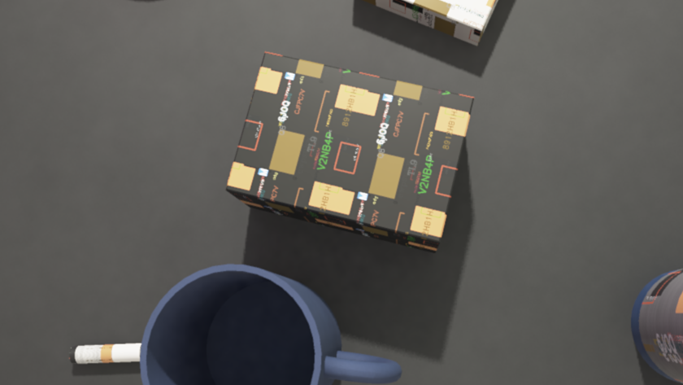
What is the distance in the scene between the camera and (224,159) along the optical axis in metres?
0.46

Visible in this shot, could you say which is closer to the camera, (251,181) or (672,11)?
(251,181)

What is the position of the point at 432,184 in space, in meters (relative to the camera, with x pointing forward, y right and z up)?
(0.380, 0.048, 0.004)

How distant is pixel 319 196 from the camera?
0.38 meters

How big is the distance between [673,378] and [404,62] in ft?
0.79

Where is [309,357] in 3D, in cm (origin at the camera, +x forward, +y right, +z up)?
(42.8, -1.9, -9.8)

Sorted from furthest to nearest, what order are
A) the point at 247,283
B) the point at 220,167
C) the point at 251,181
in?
the point at 220,167
the point at 247,283
the point at 251,181

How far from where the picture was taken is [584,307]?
1.390ft

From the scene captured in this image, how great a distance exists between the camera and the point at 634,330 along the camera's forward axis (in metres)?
0.41

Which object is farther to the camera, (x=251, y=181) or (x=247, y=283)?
(x=247, y=283)

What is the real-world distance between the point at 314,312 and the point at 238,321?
0.350 feet

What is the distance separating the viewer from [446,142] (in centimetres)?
38.3

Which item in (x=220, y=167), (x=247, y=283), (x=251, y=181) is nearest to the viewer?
(x=251, y=181)

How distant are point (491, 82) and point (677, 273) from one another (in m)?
0.16

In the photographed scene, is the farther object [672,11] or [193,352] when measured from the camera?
[672,11]

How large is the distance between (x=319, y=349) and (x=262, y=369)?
4.49 inches

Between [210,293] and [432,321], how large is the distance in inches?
5.25

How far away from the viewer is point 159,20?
0.48m

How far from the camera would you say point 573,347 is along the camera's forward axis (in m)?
0.42

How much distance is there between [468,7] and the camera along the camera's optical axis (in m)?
0.43

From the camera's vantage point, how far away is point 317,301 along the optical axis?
0.39 m

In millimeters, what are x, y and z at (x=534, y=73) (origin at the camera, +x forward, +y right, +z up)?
(450, 121, 74)

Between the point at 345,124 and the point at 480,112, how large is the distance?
104 millimetres
